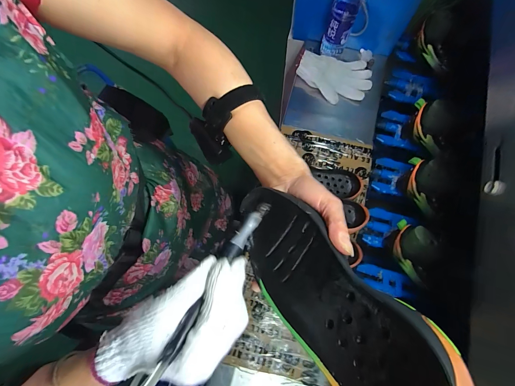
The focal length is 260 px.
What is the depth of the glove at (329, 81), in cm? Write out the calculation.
Edges: (296, 73), (372, 85)
True size ≈ 20.4 cm
Apparent size = sqrt((372 - 296)^2 + (85 - 73)^2) = 77 px
Distance = focal length * true size / apparent size = 260 * 20.4 / 77 = 68.9 cm
